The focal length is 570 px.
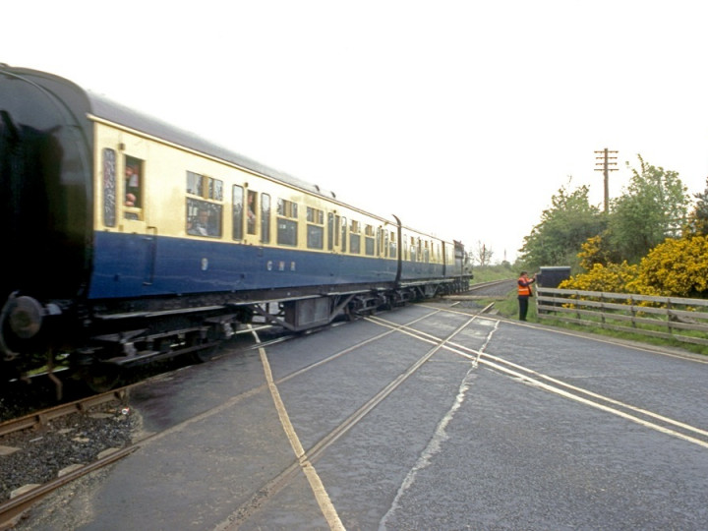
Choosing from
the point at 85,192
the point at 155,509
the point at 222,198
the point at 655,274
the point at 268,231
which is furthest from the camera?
the point at 655,274

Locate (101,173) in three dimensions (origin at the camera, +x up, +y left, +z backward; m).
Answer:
(0.99, 2.72, -6.16)

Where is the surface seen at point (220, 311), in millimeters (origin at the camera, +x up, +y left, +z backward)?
(-755, 2201, -9445)

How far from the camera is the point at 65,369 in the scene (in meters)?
7.98

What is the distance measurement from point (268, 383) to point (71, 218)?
323cm

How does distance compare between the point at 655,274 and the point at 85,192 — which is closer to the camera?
the point at 85,192

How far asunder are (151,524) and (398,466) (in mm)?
1979

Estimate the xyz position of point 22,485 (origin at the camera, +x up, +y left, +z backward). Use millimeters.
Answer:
(-1594, 2408, -4148)

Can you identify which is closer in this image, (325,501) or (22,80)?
(325,501)

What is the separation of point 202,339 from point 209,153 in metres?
2.89

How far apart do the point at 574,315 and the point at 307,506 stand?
612 inches

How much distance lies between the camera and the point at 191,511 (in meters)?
3.77

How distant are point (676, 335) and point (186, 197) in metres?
10.6

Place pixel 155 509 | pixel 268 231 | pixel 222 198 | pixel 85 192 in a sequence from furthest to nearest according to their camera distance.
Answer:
pixel 268 231, pixel 222 198, pixel 85 192, pixel 155 509

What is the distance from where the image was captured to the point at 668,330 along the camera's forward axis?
42.6 ft

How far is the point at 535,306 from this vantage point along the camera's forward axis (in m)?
20.3

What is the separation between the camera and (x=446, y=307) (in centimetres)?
2420

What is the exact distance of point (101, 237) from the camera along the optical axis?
612 cm

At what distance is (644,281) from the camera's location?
17062 millimetres

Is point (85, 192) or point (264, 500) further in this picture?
point (85, 192)

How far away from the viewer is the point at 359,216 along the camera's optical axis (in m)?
16.2

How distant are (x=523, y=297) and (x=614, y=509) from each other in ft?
48.8

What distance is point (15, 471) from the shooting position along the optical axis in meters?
4.37
